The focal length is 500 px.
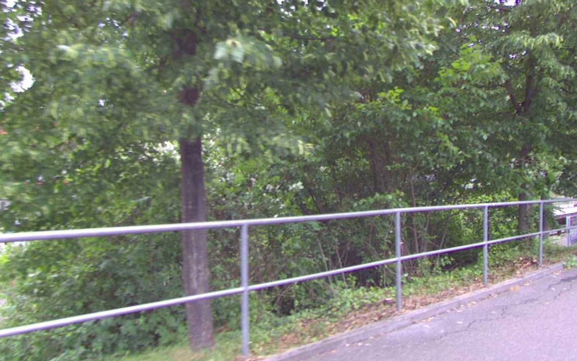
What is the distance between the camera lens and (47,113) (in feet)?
11.1

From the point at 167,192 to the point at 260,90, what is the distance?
129 cm

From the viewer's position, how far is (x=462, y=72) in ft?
24.0

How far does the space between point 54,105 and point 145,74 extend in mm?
855

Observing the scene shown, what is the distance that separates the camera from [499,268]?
7.68m

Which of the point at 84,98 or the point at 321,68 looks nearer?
the point at 84,98

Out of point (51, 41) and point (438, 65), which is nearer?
point (51, 41)

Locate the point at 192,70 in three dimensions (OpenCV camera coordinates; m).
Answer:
(-0.71, -0.78, 3.63)

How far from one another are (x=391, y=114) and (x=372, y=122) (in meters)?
1.06

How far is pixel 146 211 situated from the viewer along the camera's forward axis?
5954mm

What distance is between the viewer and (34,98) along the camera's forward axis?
4116 millimetres

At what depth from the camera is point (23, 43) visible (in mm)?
3620

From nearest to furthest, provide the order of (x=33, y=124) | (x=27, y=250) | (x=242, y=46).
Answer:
(x=242, y=46)
(x=33, y=124)
(x=27, y=250)

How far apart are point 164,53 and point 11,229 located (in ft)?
7.28

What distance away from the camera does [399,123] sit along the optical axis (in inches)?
298

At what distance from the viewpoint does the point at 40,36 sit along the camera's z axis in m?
3.60

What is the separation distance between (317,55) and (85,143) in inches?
91.7

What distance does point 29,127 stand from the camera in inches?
158

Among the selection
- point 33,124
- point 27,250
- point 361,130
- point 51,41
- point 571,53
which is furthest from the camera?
point 571,53

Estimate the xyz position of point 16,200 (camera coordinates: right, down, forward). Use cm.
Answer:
(-196, 14, 341)

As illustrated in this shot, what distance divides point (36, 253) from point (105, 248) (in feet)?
6.24

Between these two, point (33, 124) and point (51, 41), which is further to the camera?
point (33, 124)

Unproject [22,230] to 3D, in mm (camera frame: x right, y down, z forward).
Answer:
(-2510, 453, 4450)
